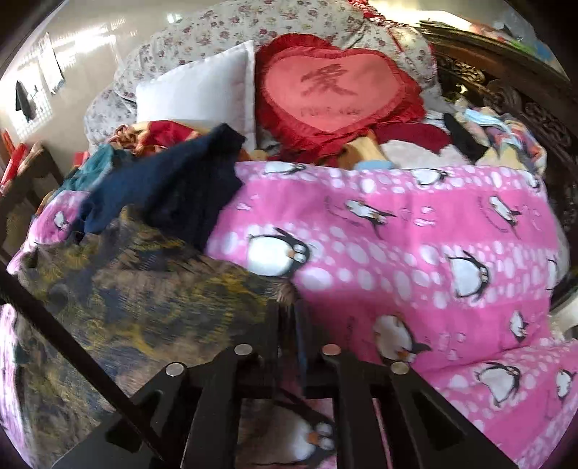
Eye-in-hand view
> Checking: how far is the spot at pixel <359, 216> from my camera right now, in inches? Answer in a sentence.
The spot at pixel <359, 216> is at a depth of 8.0 inches.
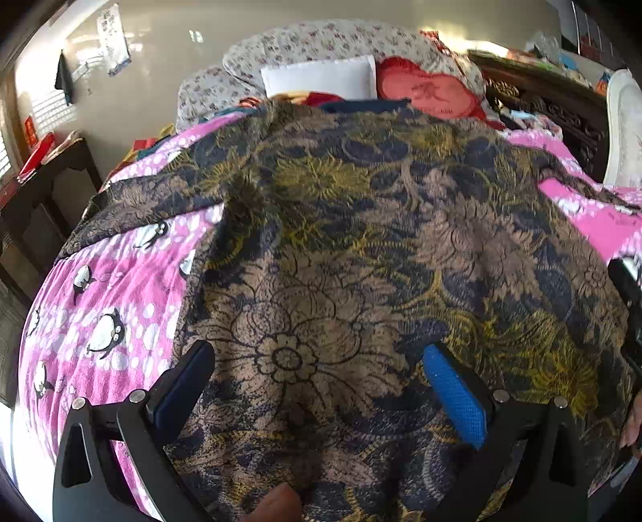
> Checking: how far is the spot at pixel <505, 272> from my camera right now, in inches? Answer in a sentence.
The spot at pixel <505, 272> is at a depth of 6.4 inches.
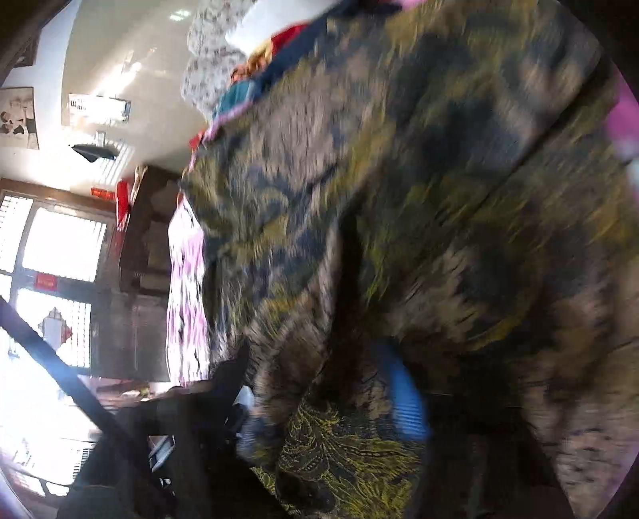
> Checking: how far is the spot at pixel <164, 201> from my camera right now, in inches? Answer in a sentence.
The spot at pixel <164, 201> is at a depth of 71.1 inches.
